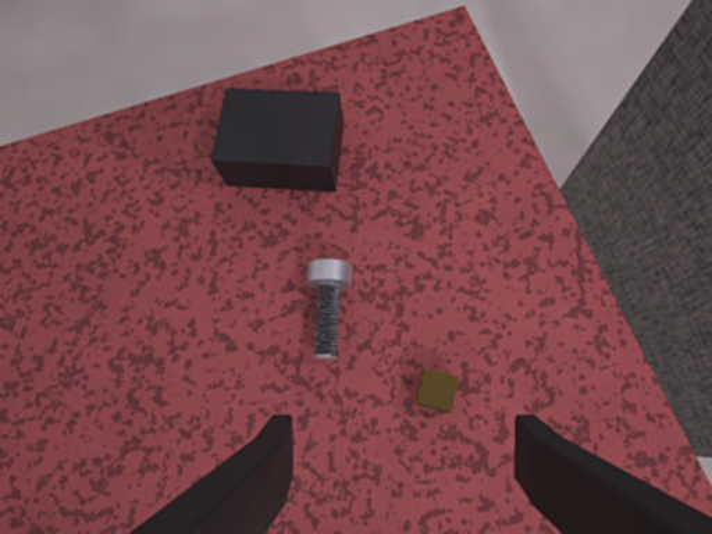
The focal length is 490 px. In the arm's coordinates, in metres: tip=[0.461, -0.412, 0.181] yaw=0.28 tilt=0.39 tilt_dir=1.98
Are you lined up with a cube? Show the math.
Cube: at (437, 390)
Where the gripper would land: (395, 438)
Gap right in the picture ≈ 0.032 m
Gap up in the picture ≈ 0.035 m
Picture right, in the arm's axes = (cos(yaw), sin(yaw)) = (cos(0.28), sin(0.28)) = (0.961, 0.276)
Picture up, in the arm's axes = (-sin(yaw), cos(yaw)) = (-0.276, 0.961)
Move = gap right × picture right + gap up × picture up = 0.032 × (0.961, 0.276) + 0.035 × (-0.276, 0.961) = (0.021, 0.042) m
New position = tip + move = (0.461, -0.412) + (0.021, 0.042) = (0.482, -0.370) m
Length of the move = √(0.021² + 0.042²) = 0.047 m
Lined up (within 0.02 m)? 0.047 ≥ 0.02, so no
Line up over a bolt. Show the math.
Bolt: at (328, 287)
Where the gripper would land: (395, 438)
Gap right in the picture ≈ -0.052 m
Gap up in the picture ≈ 0.117 m
Picture right, in the arm's axes = (cos(yaw), sin(yaw)) = (cos(0.28), sin(0.28)) = (0.961, 0.276)
Picture up, in the arm's axes = (-sin(yaw), cos(yaw)) = (-0.276, 0.961)
Move = gap right × picture right + gap up × picture up = -0.052 × (0.961, 0.276) + 0.117 × (-0.276, 0.961) = (-0.082, 0.098) m
New position = tip + move = (0.461, -0.412) + (-0.082, 0.098) = (0.379, -0.314) m
Length of the move = √((-0.082)² + 0.098²) = 0.128 m
Lined up already (within 0.02 m)? 0.128 ≥ 0.02, so no
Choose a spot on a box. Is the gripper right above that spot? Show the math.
Box: at (280, 139)
Where the gripper would land: (395, 438)
Gap right in the picture ≈ -0.092 m
Gap up in the picture ≈ 0.244 m
Picture right, in the arm's axes = (cos(yaw), sin(yaw)) = (cos(0.28), sin(0.28)) = (0.961, 0.276)
Picture up, in the arm's axes = (-sin(yaw), cos(yaw)) = (-0.276, 0.961)
Move = gap right × picture right + gap up × picture up = -0.092 × (0.961, 0.276) + 0.244 × (-0.276, 0.961) = (-0.156, 0.209) m
New position = tip + move = (0.461, -0.412) + (-0.156, 0.209) = (0.305, -0.203) m
Length of the move = √((-0.156)² + 0.209²) = 0.261 m
Lined up (within 0.02 m)? 0.261 ≥ 0.02, so no
